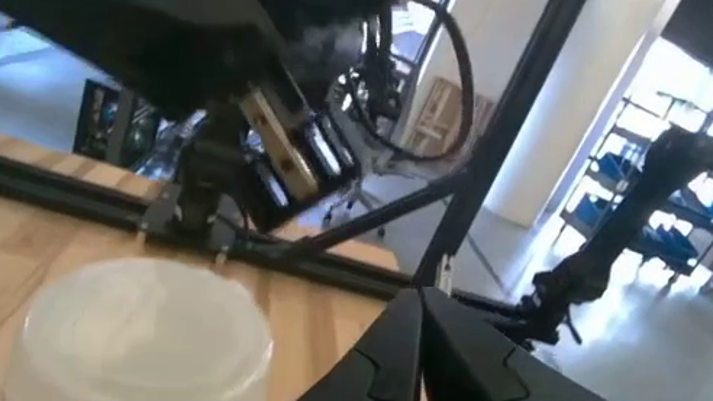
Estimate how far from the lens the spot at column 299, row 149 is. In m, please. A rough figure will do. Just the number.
0.2
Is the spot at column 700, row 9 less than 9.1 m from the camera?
Yep
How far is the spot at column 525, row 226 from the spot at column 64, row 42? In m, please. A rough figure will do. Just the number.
5.0
